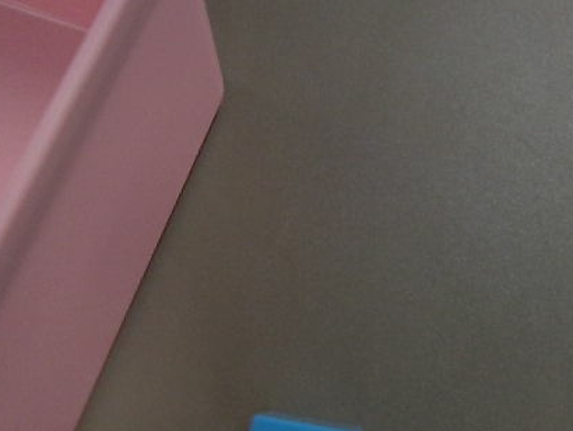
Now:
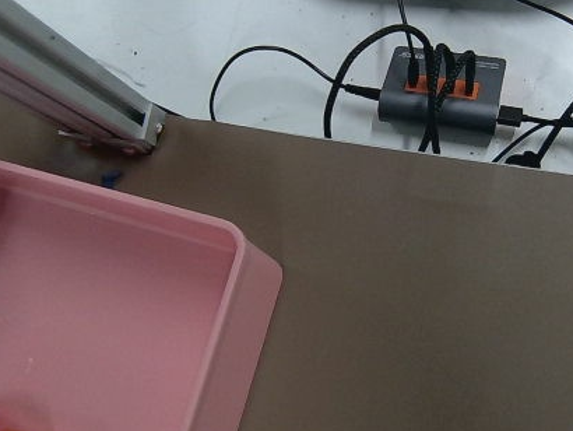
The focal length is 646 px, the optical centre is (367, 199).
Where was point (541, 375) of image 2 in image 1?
out of view
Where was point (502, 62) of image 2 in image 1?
out of view
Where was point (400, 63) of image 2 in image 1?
out of view
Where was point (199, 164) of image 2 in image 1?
out of view
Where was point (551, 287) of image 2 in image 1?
out of view
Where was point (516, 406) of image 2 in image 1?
out of view
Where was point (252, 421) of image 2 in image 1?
[139, 341]
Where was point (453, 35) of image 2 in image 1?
out of view
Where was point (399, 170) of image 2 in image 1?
out of view
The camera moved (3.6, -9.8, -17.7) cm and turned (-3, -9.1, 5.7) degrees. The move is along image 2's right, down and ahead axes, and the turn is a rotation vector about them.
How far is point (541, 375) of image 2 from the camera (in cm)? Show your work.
Match in image 1: out of view, so can't triangulate
Depth by eye ≈ 38.5 cm
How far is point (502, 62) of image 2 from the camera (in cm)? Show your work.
Match in image 1: out of view, so can't triangulate
Depth by eye ≈ 52.2 cm
